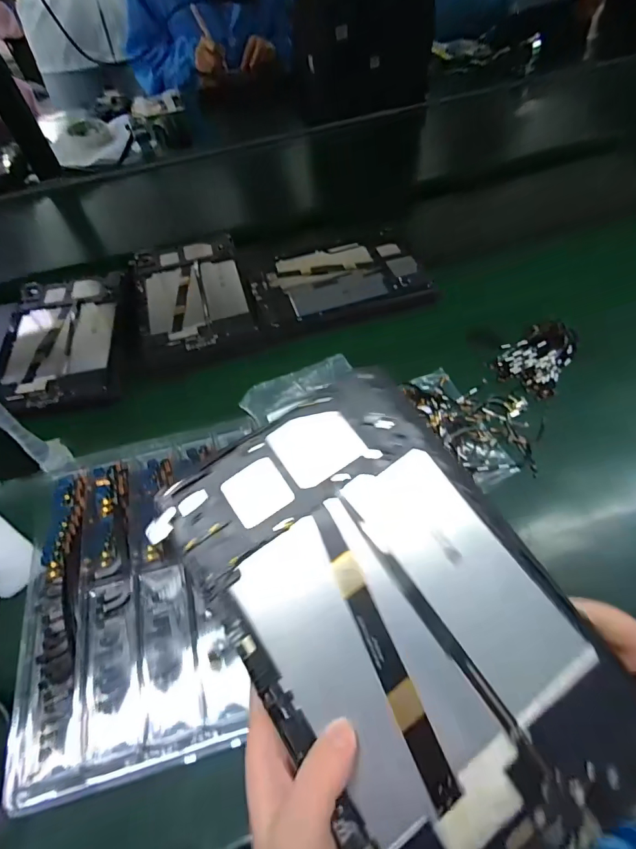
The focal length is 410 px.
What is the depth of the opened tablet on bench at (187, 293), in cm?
56.8
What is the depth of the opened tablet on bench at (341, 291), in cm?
56.2
